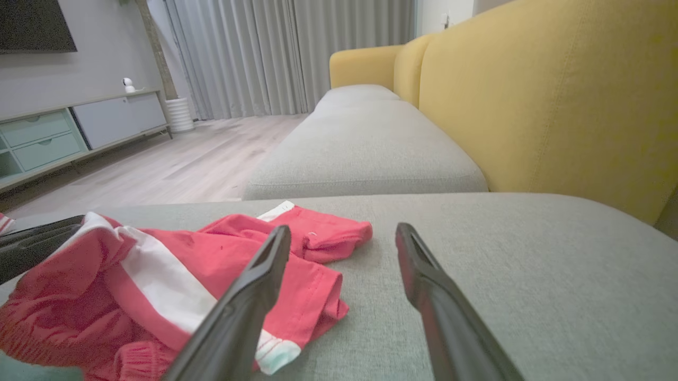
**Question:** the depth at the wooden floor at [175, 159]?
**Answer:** I'd estimate 208.2 centimeters.

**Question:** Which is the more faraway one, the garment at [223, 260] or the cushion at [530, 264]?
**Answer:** The cushion lies farther out.

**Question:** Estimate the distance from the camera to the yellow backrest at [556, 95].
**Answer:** The depth is 42.0 centimeters.

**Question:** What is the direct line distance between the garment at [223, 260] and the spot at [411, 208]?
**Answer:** My estimate is 24.0 centimeters.

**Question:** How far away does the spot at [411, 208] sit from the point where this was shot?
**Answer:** 34.6 centimeters.

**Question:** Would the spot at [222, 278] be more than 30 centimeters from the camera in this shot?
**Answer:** no

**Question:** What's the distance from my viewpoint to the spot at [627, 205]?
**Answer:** The camera is 47.1 centimeters from the spot at [627, 205].

